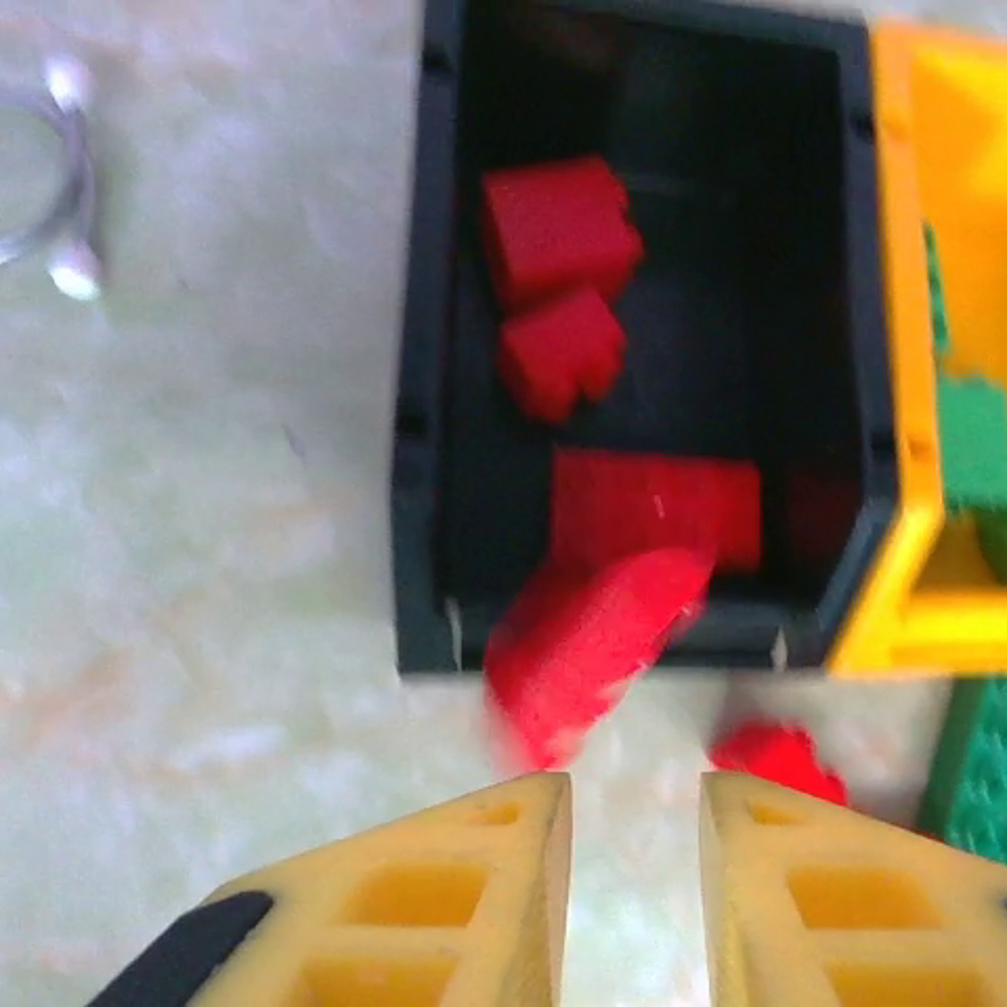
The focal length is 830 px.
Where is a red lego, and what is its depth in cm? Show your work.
Pixel: (556, 229)
Opposite edges: (488, 246), (628, 222)
Apparent size = √((628 - 488)² + (246 - 222)²) = 142 px
Physical size ≈ 4.3 cm
Depth = focal length · physical size / apparent size = 830 · 4.3 / 142 = 25.1 cm
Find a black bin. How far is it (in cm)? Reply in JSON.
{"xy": [731, 114], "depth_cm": 25.2}
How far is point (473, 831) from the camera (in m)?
0.07
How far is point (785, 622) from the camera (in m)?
0.23
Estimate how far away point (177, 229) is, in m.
0.25
